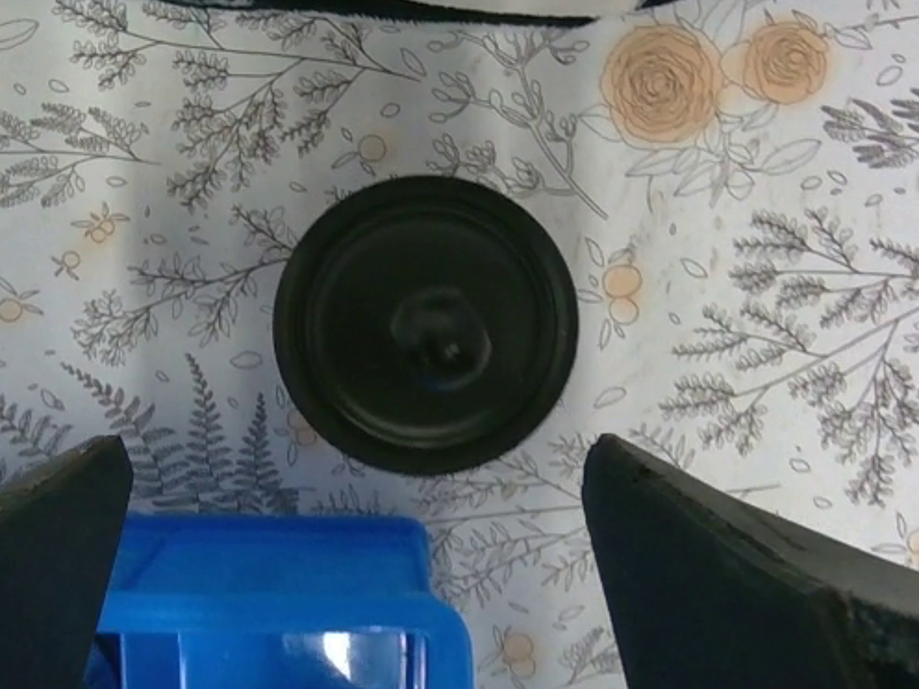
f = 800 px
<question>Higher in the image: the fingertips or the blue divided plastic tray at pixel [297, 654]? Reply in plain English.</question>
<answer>In the image, the fingertips appear higher than the blue divided plastic tray at pixel [297, 654].</answer>
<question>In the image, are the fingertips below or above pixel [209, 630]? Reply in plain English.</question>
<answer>The fingertips appear above pixel [209, 630] in the image.</answer>
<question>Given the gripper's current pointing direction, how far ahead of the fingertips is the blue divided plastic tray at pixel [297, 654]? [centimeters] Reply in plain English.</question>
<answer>Ignoring sideways offset, the blue divided plastic tray at pixel [297, 654] is ahead of the fingertips along the gripper's axis by 1.5 cm.</answer>
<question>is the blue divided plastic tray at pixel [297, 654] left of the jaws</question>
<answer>Yes.</answer>
